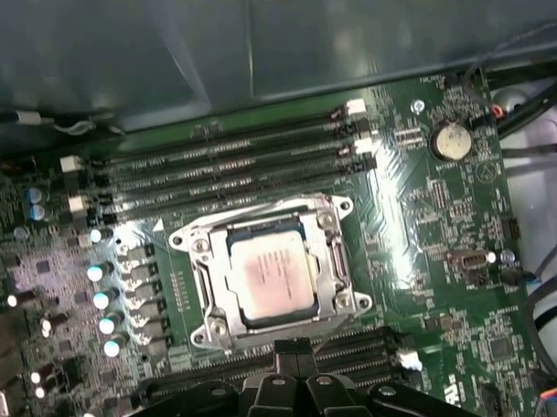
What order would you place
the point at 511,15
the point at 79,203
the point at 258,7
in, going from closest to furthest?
the point at 258,7
the point at 511,15
the point at 79,203

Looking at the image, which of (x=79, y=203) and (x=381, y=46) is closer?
(x=381, y=46)

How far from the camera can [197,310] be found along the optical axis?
0.653 feet

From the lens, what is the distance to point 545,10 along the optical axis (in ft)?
0.508

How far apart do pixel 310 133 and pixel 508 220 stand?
4.81 inches

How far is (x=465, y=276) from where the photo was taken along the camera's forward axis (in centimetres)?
20.9

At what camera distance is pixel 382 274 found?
0.674ft

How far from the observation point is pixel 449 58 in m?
0.191

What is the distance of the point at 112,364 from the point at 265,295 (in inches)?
3.68

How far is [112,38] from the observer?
10.7 centimetres

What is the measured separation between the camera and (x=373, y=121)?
0.204m

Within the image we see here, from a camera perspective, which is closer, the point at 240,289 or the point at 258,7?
the point at 258,7

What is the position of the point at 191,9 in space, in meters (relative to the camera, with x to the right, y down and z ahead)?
(-0.024, -0.054, 0.098)

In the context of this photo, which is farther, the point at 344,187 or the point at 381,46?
the point at 344,187

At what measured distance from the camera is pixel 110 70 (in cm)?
12.7

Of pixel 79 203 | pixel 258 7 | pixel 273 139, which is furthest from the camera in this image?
pixel 273 139

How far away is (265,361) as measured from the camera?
199 mm

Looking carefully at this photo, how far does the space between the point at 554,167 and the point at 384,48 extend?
5.89 inches

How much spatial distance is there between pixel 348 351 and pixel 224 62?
0.161 meters

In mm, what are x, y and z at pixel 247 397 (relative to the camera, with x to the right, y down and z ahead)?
(-9, 54, 103)

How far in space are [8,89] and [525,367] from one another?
288 millimetres

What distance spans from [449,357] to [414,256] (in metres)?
0.062

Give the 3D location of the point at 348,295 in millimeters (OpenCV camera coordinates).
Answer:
(39, 48, 199)
